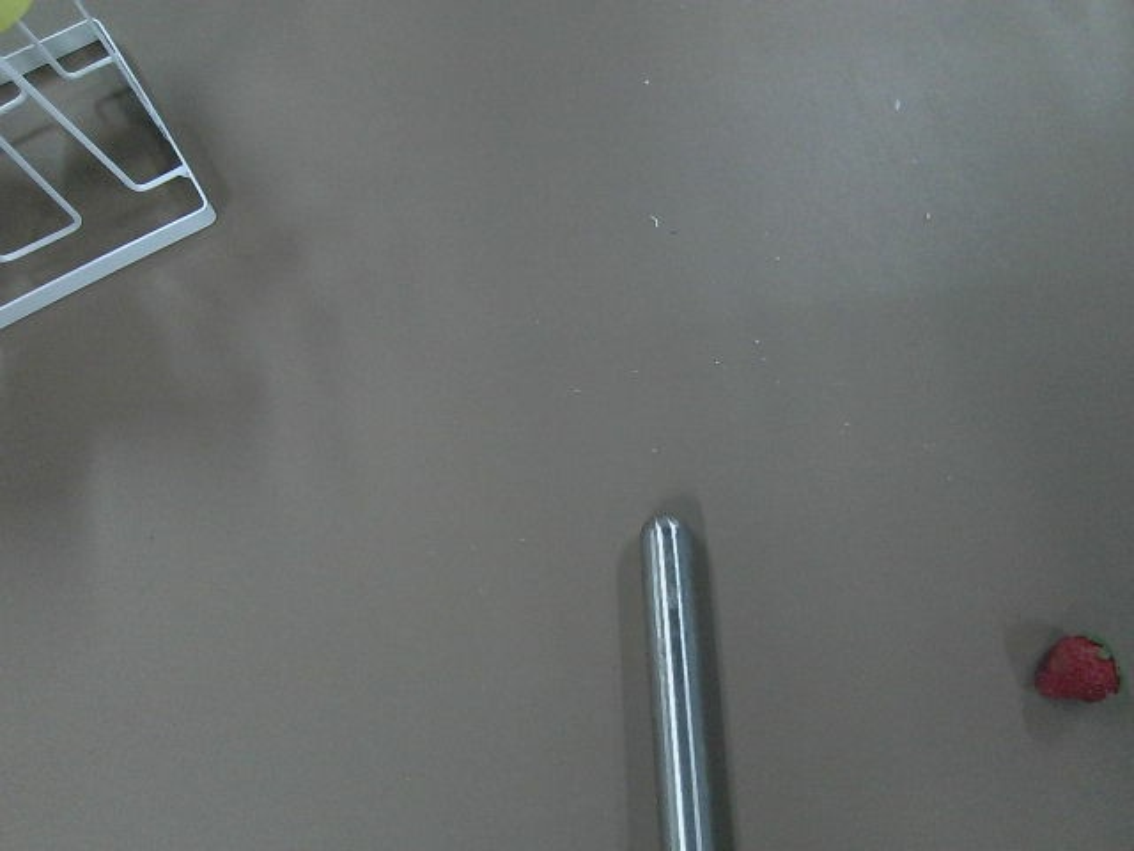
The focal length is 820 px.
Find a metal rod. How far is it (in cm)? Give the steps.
Position in the image: (667, 548)
Edges: (652, 685), (700, 682)
Size in the image = sqrt((700 - 652)^2 + (685 - 682)^2) = 48 px
True size: about 2.2 cm
Depth = focal length * true size / size in the image = 820 * 2.2 / 48 = 37.6 cm
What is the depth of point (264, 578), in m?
0.38
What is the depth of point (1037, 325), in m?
0.45
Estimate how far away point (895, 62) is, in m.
0.48
